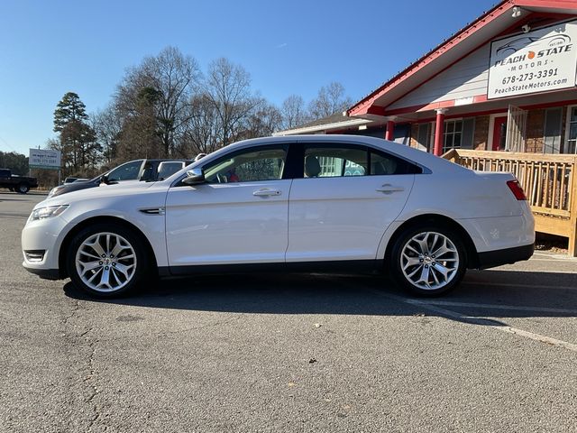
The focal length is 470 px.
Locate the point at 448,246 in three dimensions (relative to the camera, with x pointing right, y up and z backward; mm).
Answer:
(1656, -313, -4812)

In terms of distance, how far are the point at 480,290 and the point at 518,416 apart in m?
2.86

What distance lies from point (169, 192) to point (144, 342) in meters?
1.63

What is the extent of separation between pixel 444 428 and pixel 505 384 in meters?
0.74

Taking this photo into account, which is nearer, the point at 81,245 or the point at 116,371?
the point at 116,371

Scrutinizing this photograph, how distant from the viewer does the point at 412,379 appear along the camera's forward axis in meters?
2.99

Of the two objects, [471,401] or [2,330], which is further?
[2,330]

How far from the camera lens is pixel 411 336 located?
372cm

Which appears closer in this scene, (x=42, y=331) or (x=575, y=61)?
(x=42, y=331)

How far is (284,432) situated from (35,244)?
137 inches

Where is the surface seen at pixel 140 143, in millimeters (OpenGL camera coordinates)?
(-16972, 8305, -53219)

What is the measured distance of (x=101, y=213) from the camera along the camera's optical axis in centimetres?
460

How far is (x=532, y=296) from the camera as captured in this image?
16.4ft

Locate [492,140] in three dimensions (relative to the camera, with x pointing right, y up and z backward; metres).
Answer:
(5.53, 2.06, -12.60)

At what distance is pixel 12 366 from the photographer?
3133 millimetres

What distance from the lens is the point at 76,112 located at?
64.6 metres

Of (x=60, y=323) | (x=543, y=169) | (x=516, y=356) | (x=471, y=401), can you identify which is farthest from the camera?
(x=543, y=169)

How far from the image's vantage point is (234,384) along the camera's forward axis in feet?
9.53

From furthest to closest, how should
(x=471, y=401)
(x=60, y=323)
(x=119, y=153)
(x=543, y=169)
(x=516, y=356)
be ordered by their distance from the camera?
1. (x=119, y=153)
2. (x=543, y=169)
3. (x=60, y=323)
4. (x=516, y=356)
5. (x=471, y=401)

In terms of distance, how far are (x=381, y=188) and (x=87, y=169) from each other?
2468 inches

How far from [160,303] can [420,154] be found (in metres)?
3.10

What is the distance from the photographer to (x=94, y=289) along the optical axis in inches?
185

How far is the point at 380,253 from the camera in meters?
4.77
